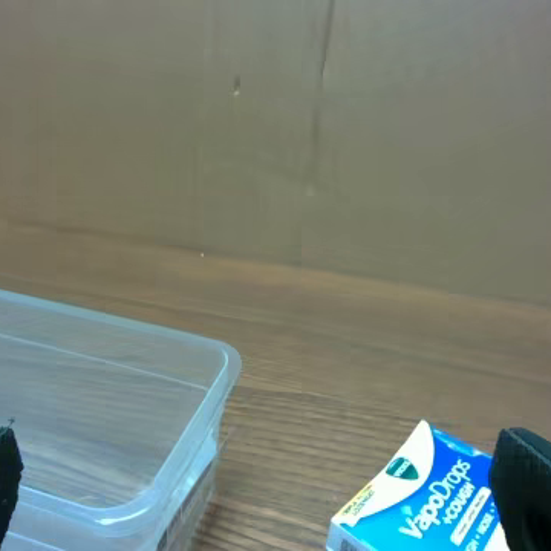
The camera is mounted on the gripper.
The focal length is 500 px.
To spot the box @ <424, 507> near the beginning of an edge-to-edge sweep of the photo, should the sweep begin at the right or left edge?
right

Suppose you trimmed away the right half of the picture. Would most of the box @ <424, 507> remain?
no

